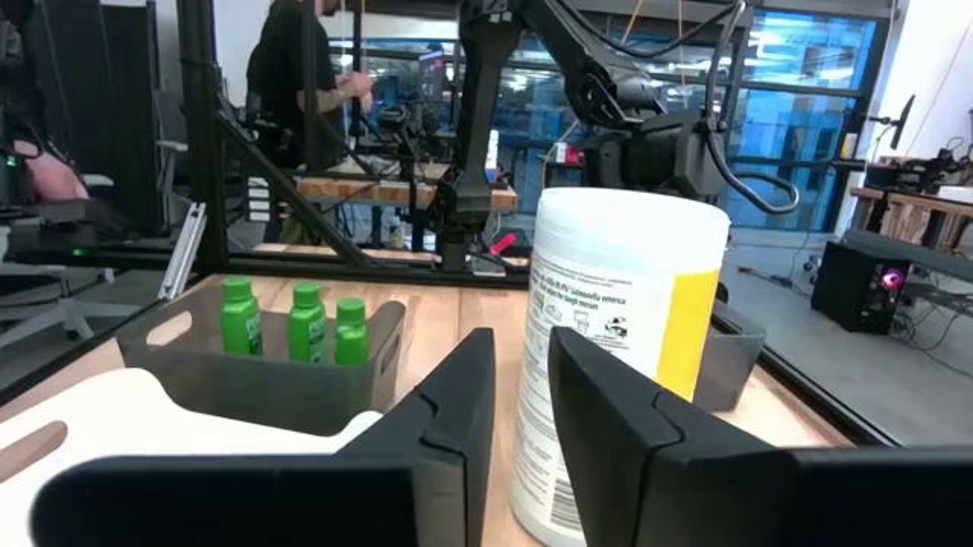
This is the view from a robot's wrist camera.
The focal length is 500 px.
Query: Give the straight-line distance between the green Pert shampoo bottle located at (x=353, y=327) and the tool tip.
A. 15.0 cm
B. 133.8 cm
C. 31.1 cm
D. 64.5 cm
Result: C
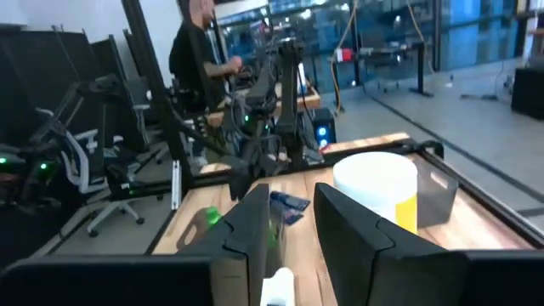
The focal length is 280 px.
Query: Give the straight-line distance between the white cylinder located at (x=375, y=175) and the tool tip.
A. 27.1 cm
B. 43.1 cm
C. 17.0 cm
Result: A
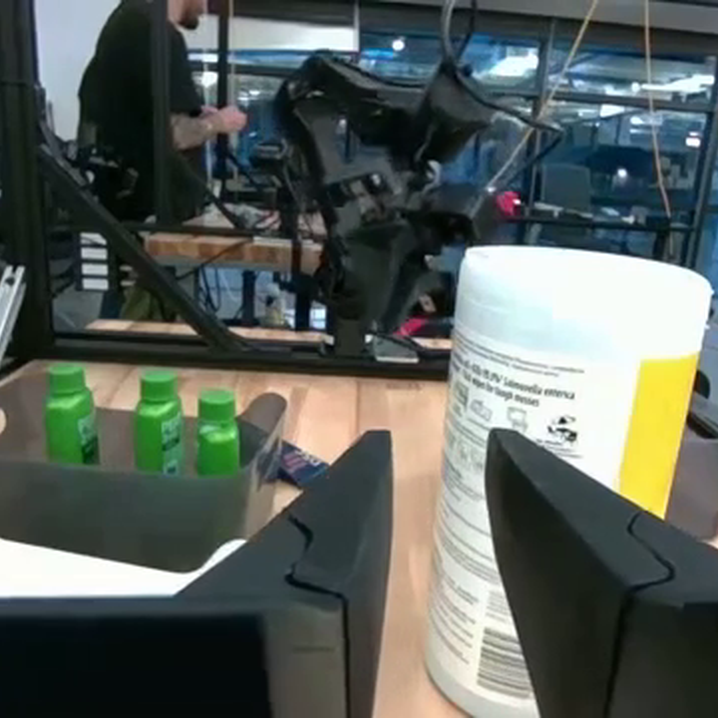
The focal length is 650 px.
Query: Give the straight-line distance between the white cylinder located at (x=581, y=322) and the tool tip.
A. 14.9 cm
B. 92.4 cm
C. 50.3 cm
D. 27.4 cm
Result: A
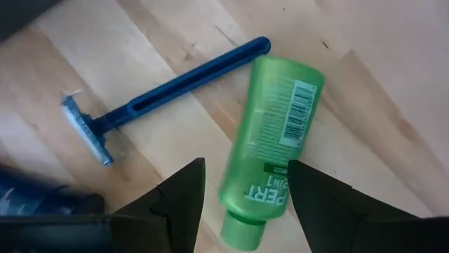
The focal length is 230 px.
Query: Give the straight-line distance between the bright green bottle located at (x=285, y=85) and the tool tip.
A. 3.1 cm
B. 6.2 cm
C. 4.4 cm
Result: C
